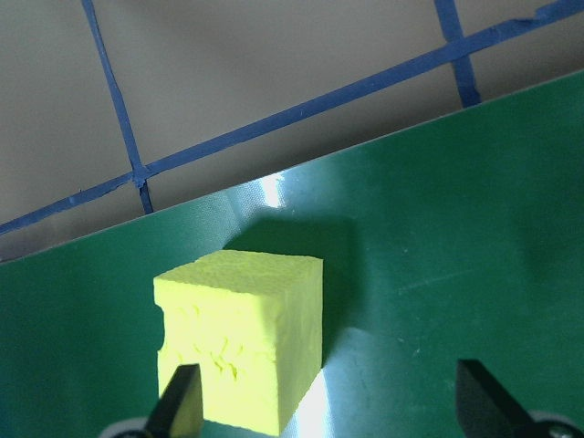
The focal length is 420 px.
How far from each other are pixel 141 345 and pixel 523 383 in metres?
0.213

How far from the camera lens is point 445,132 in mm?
188

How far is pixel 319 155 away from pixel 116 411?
0.215 meters

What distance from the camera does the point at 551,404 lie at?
185 millimetres

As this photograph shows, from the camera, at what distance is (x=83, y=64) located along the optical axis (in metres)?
0.342

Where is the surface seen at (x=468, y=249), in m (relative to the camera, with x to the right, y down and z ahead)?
(0.078, 0.014, 0.191)

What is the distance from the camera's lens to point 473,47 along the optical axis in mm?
238

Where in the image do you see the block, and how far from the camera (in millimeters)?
[247,343], 173 millimeters

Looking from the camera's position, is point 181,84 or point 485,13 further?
point 181,84

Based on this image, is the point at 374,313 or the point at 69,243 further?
the point at 69,243

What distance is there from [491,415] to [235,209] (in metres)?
0.157

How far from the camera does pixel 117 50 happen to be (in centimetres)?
32.8

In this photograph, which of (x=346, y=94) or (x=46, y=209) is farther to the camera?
(x=46, y=209)

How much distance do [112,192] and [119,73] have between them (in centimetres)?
9.4

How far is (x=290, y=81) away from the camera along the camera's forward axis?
0.917 feet

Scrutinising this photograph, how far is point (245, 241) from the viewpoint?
233 mm

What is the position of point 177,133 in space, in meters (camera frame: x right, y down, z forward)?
(-0.089, -0.064, 0.317)

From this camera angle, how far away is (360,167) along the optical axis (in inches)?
8.04
